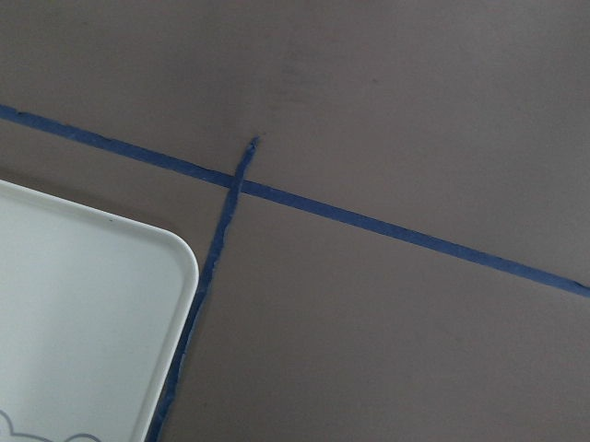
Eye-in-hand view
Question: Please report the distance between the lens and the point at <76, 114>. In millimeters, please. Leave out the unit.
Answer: 313

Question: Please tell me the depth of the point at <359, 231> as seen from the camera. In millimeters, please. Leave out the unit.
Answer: 333

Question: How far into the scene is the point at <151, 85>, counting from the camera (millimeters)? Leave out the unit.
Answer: 319

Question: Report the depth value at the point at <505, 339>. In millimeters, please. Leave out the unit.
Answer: 343

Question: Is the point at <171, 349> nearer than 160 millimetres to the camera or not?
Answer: no

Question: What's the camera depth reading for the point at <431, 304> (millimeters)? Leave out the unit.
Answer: 338

